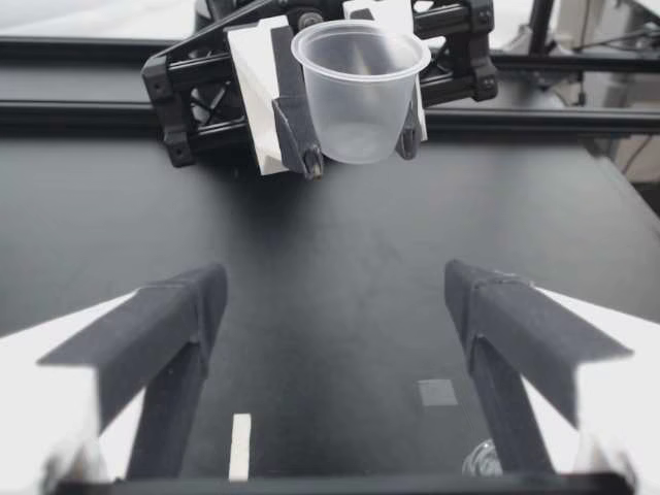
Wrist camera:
quick q: pixel column 63, row 110 farther from cam than pixel column 632, row 60?
Options: No | Yes
No
For this photo, is pixel column 436, row 448 or pixel column 634, row 226 closer to the camera?
Options: pixel column 634, row 226 | pixel column 436, row 448
pixel column 436, row 448
What is the distance between the camera and pixel column 527, row 103?
Options: 1411 millimetres | 2963 millimetres | 672 millimetres
672 millimetres
Pixel column 104, row 66 and pixel column 496, row 265: which of them is farther from the lens?
Options: pixel column 496, row 265 | pixel column 104, row 66
pixel column 104, row 66
Give an estimate of the distance between pixel column 63, row 110 and pixel column 436, row 448.
Options: 269 millimetres | 162 millimetres | 98 millimetres | 447 millimetres
447 millimetres
